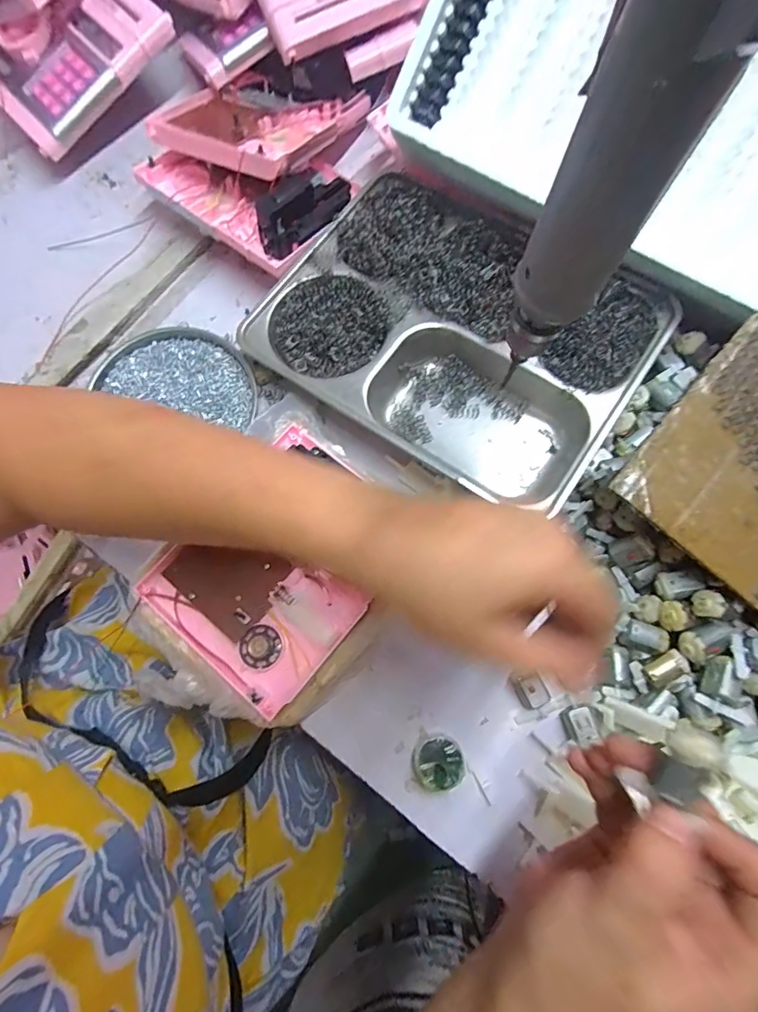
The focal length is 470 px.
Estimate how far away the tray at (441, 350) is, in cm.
36.8
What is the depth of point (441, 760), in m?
0.31
